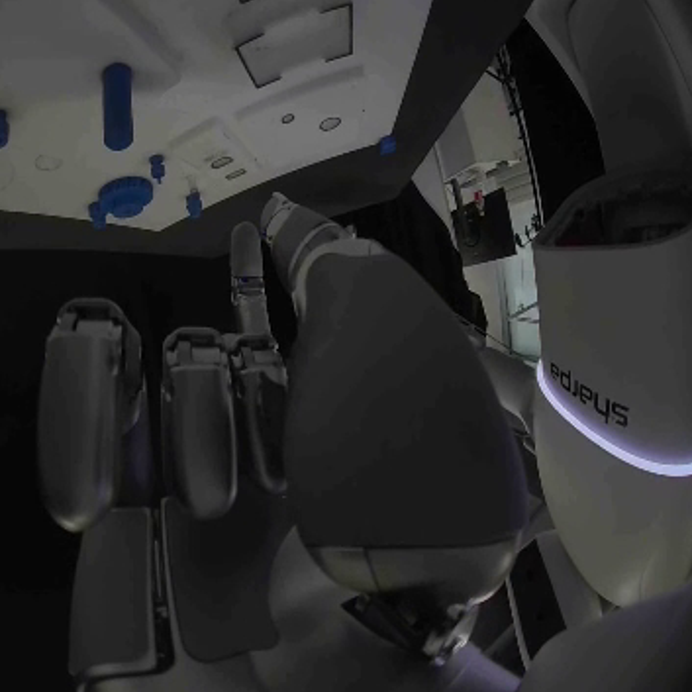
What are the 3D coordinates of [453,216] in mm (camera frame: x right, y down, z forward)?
(734, -656, 1608)

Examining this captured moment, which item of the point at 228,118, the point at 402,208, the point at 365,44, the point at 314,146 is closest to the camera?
the point at 365,44

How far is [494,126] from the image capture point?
1.226 metres

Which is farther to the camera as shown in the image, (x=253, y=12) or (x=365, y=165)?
(x=365, y=165)

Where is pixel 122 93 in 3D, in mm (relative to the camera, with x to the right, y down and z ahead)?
(-105, -99, 72)

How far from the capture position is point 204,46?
9.6 centimetres

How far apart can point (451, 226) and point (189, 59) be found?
1.672 metres

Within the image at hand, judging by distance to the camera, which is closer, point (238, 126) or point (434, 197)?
point (238, 126)

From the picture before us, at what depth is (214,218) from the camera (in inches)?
16.02

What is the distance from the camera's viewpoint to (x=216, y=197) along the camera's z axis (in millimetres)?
316

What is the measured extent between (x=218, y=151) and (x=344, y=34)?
16.3 cm

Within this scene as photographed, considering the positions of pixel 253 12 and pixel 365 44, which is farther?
pixel 365 44

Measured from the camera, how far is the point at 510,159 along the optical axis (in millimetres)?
1298

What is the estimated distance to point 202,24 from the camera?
8.2 centimetres

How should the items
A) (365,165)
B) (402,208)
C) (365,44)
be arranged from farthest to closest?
1. (402,208)
2. (365,165)
3. (365,44)

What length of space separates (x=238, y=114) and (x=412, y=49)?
0.497ft

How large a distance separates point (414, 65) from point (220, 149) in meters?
0.194

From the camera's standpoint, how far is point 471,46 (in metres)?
0.160

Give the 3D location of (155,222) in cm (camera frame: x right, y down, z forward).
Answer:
(-28.4, -14.7, 30.9)

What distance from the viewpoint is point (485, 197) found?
144.4 cm

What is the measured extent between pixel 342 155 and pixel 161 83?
0.272 meters

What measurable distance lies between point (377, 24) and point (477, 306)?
67.05 inches

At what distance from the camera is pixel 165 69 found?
88mm
